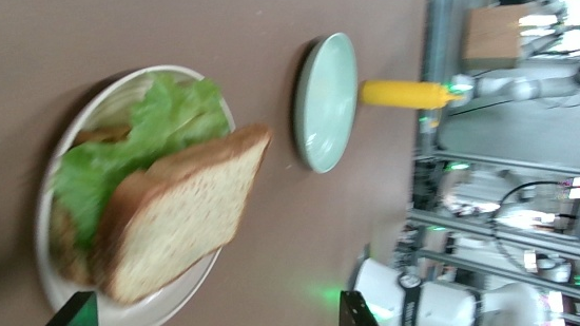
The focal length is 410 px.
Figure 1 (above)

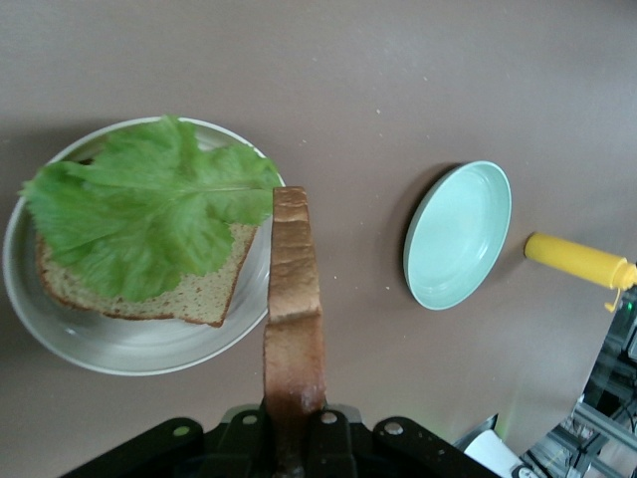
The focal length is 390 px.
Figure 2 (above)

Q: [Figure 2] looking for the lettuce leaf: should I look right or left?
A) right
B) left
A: B
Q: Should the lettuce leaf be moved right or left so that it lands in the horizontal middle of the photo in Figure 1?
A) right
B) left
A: A
